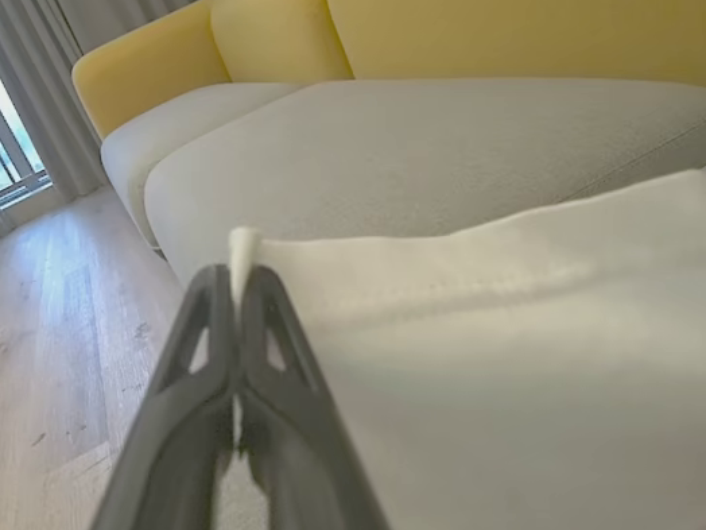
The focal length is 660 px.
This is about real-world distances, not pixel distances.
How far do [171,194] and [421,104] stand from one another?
0.486 metres

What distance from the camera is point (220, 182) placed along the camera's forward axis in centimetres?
103.6

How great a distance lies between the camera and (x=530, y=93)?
86.8 cm

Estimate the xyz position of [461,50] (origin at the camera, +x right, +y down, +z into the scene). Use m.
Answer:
(0.185, -0.374, 1.175)

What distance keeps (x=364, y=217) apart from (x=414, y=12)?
718mm

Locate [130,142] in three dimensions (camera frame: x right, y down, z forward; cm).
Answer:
(-69.7, -38.6, 197.2)

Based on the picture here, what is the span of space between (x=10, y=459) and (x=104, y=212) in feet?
5.905

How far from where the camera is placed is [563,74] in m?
0.981

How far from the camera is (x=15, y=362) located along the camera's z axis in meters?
1.659

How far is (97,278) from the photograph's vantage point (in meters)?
2.034

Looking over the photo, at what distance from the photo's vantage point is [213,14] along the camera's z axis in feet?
8.141

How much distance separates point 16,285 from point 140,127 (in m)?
0.820

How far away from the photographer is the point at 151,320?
1.588 meters

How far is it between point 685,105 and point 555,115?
0.119 meters

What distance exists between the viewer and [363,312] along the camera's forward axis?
0.113 m

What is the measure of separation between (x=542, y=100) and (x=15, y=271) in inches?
90.91

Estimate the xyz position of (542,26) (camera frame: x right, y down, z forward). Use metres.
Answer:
(0.265, -0.340, 0.973)

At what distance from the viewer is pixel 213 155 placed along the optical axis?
48.05 inches
